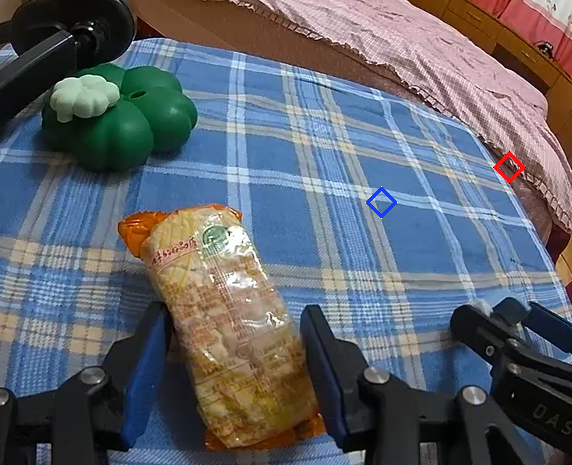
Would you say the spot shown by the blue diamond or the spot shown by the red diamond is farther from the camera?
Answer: spot shown by the red diamond
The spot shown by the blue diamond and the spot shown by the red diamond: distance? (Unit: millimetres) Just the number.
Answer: 632
